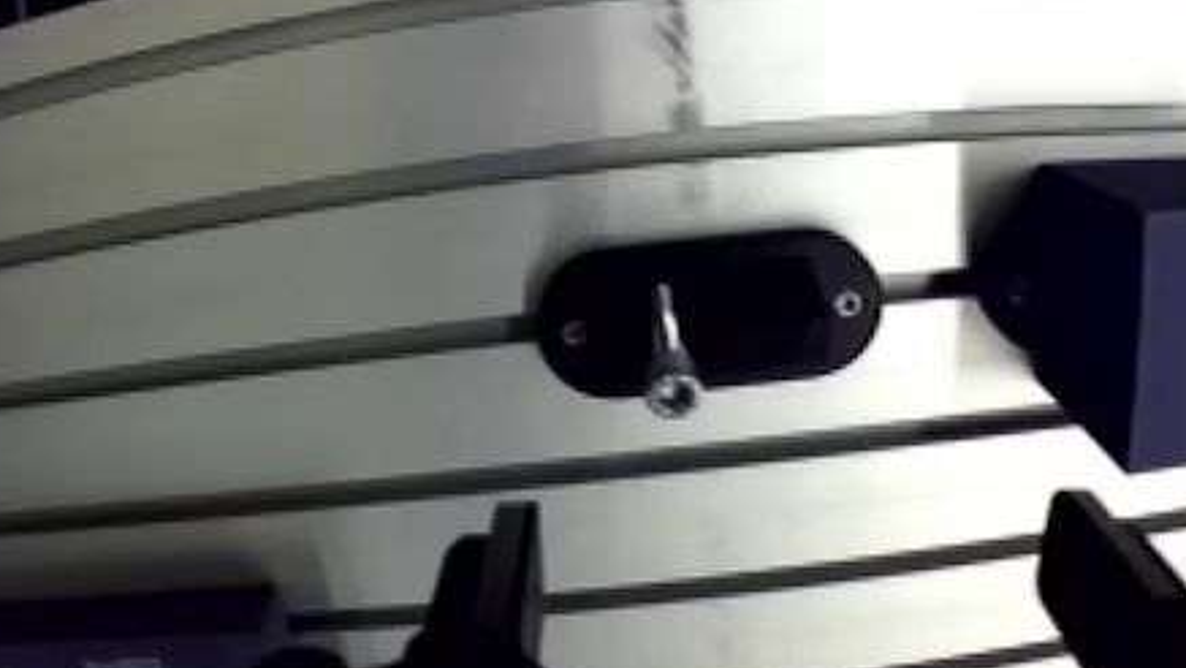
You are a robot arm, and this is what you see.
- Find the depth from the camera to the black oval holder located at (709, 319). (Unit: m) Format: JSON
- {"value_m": 0.303}
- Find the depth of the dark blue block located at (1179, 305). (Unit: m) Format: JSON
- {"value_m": 0.245}
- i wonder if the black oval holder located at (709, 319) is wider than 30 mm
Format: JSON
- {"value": true}
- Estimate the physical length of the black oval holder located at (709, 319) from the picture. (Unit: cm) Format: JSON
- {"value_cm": 10.5}
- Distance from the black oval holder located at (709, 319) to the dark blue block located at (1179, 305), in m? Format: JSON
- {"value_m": 0.134}
